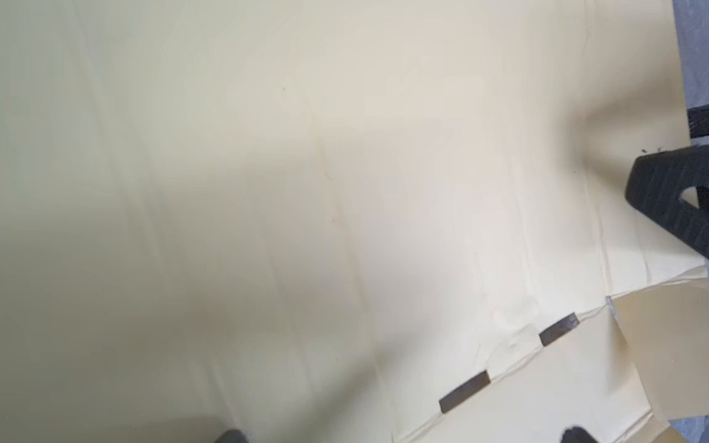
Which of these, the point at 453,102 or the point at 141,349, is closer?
the point at 141,349

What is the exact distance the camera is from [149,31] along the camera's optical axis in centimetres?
9.3

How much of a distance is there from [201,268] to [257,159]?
0.027 m

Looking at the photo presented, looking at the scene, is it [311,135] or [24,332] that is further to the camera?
[311,135]

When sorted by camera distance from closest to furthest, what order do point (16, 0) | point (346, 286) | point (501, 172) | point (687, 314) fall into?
point (16, 0) → point (346, 286) → point (501, 172) → point (687, 314)

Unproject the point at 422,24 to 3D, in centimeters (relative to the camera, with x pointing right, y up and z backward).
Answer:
(2.1, 5.5, -12.1)

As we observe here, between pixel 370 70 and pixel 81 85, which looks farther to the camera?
pixel 370 70

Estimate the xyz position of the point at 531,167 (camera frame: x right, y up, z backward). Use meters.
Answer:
(0.064, 0.018, -0.140)

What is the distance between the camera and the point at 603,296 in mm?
160

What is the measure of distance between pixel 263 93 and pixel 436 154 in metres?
0.053

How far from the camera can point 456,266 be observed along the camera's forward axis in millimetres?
129

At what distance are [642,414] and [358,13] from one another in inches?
7.80

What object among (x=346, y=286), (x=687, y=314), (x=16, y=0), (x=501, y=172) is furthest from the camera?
(x=687, y=314)

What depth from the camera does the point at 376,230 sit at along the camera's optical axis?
117mm

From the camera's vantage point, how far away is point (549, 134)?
5.62 inches

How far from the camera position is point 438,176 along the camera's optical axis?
125 millimetres

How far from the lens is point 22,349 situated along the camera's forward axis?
0.085 m

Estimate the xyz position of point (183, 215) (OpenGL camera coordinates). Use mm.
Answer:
(-37, 1, -96)

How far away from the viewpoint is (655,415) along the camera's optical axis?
16.8 cm

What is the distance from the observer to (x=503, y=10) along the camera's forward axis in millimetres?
133

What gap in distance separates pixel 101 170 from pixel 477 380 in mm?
119

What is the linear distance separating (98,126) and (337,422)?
86 mm

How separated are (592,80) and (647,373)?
11.7 cm
